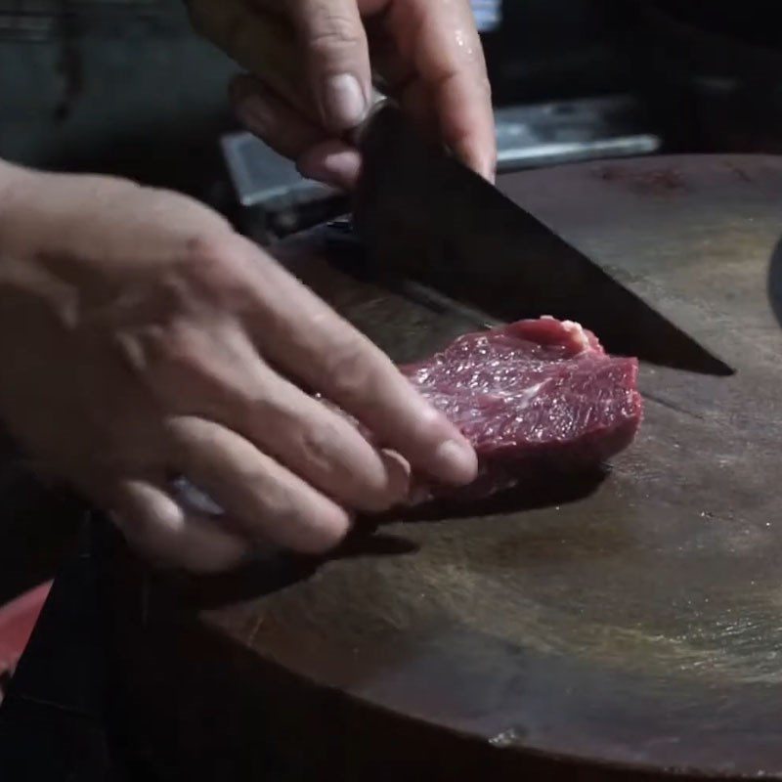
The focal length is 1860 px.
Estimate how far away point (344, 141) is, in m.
0.71
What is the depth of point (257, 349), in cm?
56.0
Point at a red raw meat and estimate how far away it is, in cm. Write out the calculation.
Position in the image: (520, 403)
Edges: (176, 485), (633, 379)
Size in pixels = √((633 - 176)² + (485 - 379)²) = 469 px
Physical size ≈ 15.8 cm
Distance from the camera = focal length · physical size / size in pixels = 1860 · 15.8 / 469 = 62.7 cm
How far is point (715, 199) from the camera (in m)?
0.78
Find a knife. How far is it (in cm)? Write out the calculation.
Position in the image: (494, 247)
Edges: (362, 171), (731, 373)
Size in pixels = √((731 - 362)² + (373 - 171)²) = 421 px
Physical size ≈ 15.9 cm
Distance from the camera = focal length · physical size / size in pixels = 1860 · 15.9 / 421 = 70.2 cm
